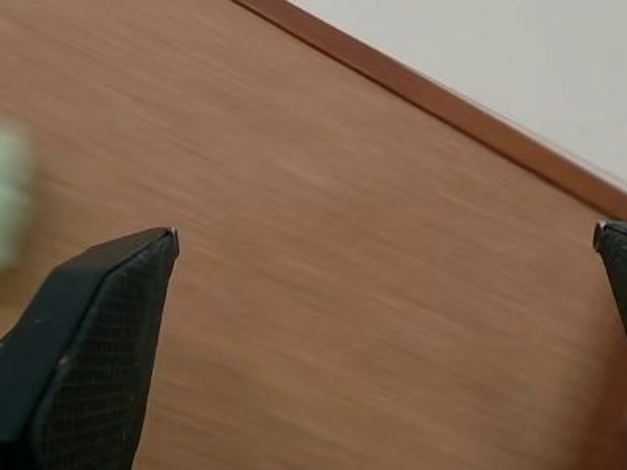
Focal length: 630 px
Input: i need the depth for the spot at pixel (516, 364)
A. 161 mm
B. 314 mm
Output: A
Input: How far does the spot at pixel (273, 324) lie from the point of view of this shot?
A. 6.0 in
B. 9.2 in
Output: A
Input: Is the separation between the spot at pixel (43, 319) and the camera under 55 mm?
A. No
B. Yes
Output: A
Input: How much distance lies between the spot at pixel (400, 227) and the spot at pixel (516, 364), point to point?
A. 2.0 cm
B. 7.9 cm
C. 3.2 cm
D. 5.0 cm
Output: D
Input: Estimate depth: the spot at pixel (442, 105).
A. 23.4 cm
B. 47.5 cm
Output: A
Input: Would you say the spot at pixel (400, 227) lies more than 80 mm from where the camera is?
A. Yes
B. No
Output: A
